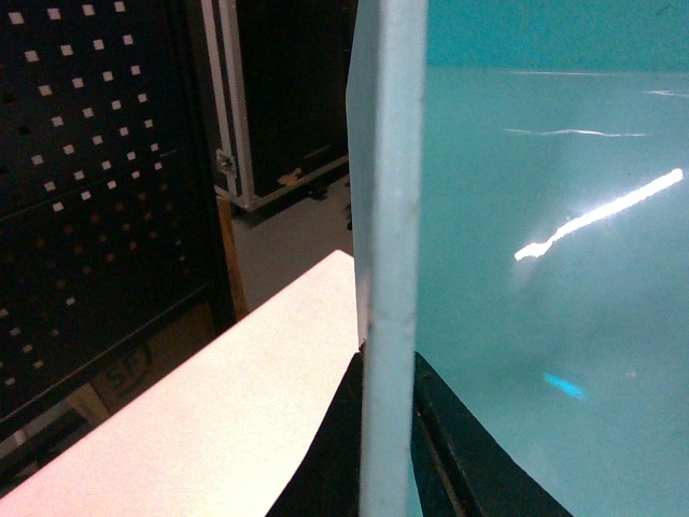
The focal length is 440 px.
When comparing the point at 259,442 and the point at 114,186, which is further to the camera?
the point at 114,186

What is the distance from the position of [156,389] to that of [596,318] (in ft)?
1.527

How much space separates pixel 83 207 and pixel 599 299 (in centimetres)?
68.9

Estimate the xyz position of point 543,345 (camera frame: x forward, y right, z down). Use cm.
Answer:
(15.7, 6.8, 2.8)

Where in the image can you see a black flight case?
(279, 96)

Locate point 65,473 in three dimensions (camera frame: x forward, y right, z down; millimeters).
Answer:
(418, -276, 196)

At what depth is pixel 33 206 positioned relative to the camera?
1.926 ft

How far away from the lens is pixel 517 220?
0.160 m

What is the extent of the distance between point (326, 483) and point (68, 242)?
715mm

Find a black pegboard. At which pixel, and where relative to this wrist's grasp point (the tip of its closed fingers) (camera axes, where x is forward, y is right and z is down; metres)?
(86, 194), offset (0.534, -0.396, -0.131)

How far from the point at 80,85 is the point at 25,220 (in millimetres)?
194

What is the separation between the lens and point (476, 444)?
71 millimetres

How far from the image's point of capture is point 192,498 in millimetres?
411

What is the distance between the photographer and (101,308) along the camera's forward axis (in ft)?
2.400

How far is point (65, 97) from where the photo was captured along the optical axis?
0.563 metres

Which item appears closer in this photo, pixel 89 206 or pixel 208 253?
pixel 89 206

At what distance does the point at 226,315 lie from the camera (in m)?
0.971

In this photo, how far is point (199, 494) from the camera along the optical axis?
1.356 ft

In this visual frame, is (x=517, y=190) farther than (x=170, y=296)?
No
